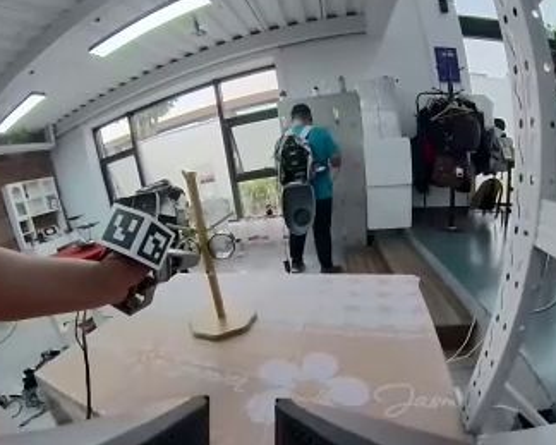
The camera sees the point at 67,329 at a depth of 1.86 m.
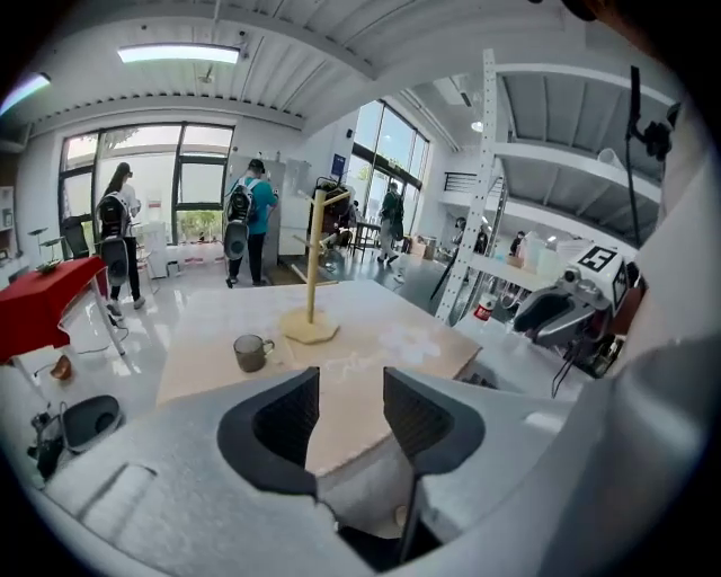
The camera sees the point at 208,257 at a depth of 2.27 m.
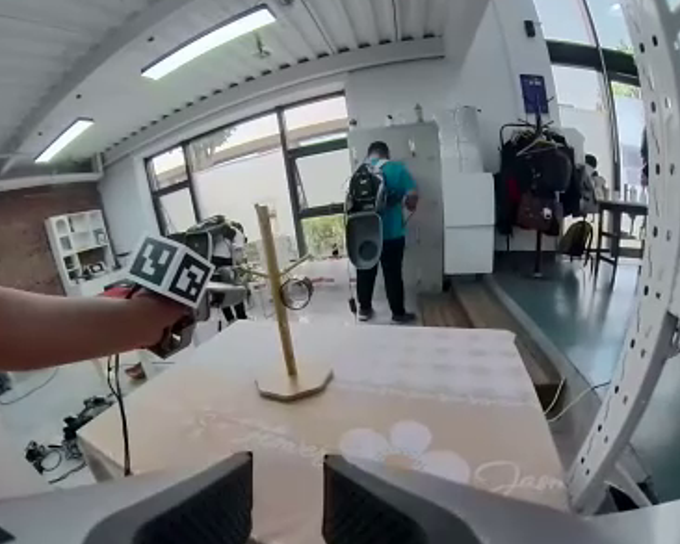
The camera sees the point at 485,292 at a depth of 2.64 m.
